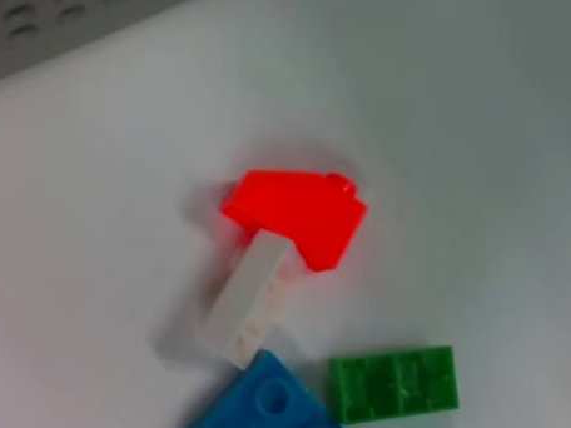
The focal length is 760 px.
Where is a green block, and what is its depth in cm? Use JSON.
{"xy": [407, 383], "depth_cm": 19.3}
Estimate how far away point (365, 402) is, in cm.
19.0
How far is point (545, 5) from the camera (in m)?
0.235
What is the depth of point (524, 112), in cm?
22.6
